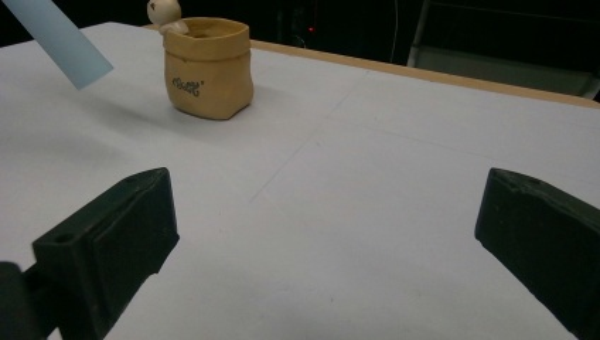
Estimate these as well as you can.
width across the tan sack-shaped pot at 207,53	77 millimetres.
